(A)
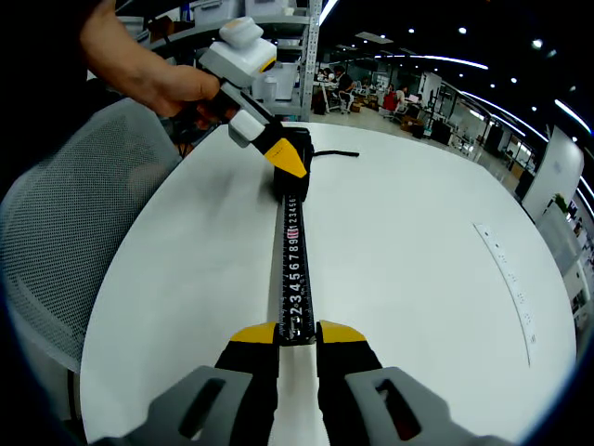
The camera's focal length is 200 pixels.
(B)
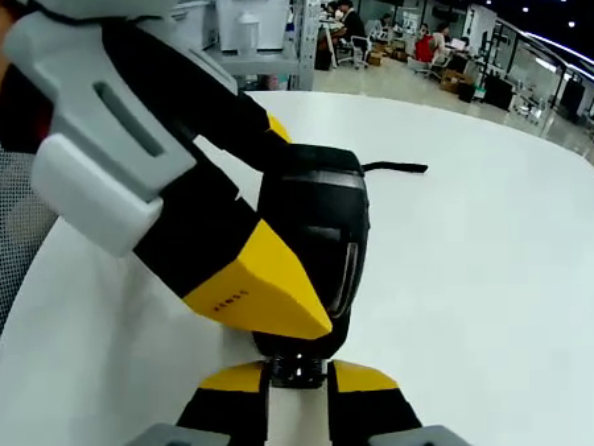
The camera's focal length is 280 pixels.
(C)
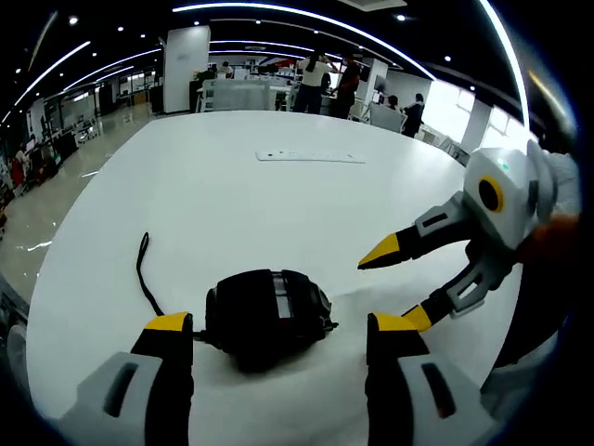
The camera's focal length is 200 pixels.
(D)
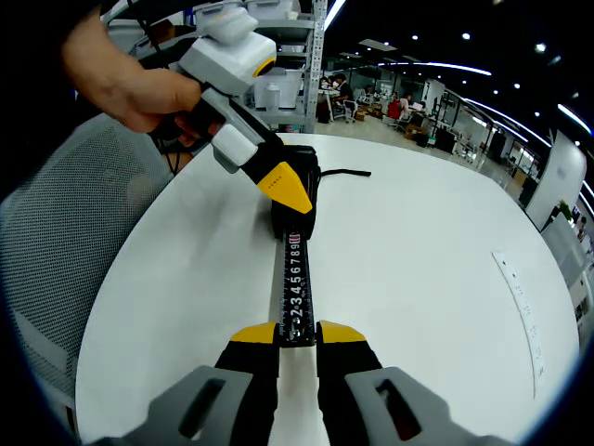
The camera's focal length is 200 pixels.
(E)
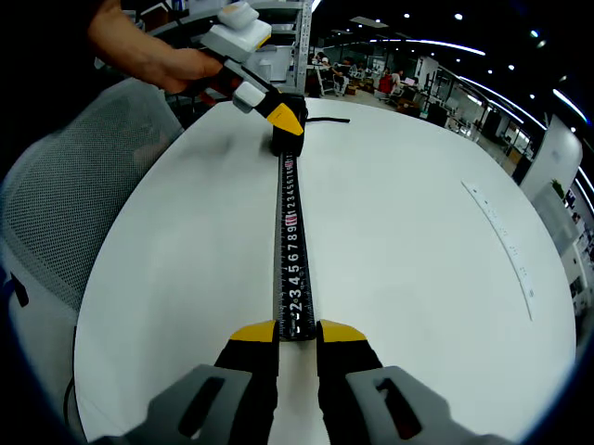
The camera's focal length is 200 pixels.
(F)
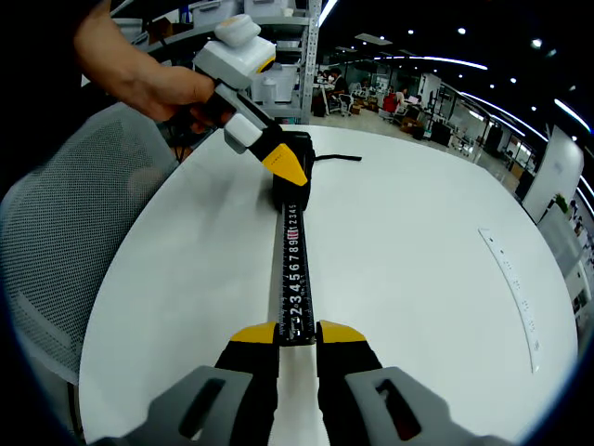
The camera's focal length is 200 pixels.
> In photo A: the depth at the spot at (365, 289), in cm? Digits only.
17.5
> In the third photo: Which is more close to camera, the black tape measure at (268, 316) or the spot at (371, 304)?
black tape measure at (268, 316)
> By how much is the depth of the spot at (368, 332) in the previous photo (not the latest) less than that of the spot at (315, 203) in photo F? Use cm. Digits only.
13.5
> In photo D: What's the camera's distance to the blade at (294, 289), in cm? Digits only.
13.5
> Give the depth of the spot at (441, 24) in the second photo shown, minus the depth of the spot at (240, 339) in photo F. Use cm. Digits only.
389.2
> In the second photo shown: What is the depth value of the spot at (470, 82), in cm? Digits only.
322.1
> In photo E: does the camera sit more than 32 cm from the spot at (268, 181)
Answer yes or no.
No.
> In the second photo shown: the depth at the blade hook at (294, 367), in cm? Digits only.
11.1
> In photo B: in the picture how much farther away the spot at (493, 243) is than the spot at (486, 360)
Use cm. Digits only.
7.5
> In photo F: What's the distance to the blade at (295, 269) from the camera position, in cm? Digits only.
14.8
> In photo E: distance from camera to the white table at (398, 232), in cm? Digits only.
18.9
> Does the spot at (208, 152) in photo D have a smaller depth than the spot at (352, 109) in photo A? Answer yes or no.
Yes.
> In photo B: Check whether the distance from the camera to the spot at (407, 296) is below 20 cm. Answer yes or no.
Yes.
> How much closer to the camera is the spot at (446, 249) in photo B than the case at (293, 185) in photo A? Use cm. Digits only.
3.6
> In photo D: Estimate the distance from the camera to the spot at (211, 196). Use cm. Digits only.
26.4
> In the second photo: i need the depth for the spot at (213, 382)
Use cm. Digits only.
8.1
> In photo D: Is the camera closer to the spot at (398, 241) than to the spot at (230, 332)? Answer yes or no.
No.
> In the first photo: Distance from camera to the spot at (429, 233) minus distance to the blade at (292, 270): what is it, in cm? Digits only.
8.9
